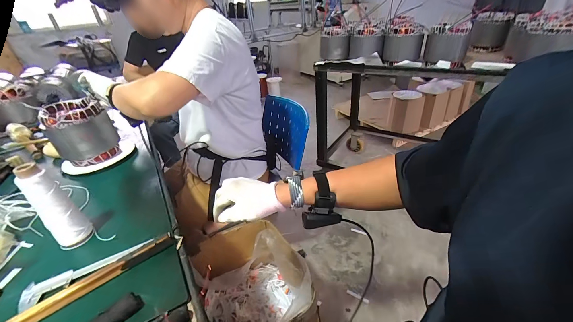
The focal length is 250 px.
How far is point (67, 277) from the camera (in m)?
0.423
